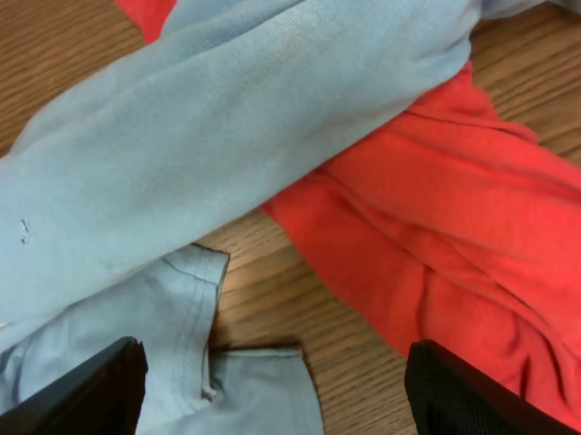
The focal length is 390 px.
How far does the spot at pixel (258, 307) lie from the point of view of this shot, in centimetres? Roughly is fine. About 22 cm from the camera.
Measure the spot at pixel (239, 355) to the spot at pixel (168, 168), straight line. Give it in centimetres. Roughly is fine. Just about 11 cm.
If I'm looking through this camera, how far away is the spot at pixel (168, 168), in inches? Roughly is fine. Its depth is about 7 in.
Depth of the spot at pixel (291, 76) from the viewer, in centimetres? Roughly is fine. Somewhere near 17 cm.
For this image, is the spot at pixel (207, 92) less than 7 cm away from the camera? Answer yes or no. no
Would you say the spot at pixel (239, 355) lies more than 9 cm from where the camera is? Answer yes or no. yes
